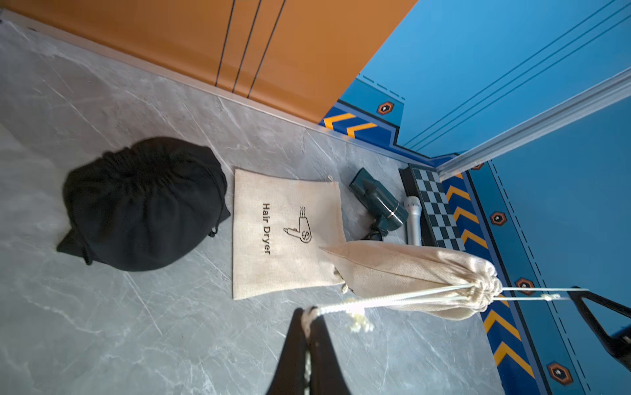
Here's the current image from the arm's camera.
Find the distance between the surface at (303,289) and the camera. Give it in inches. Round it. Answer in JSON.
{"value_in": 16}
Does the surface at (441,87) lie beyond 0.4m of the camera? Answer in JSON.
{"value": true}
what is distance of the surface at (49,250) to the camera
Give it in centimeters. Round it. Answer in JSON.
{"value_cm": 27}
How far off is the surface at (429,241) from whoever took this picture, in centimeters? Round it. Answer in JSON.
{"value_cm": 63}
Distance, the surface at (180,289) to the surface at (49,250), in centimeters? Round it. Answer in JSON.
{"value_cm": 15}
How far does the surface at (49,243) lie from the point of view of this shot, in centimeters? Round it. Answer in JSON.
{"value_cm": 27}
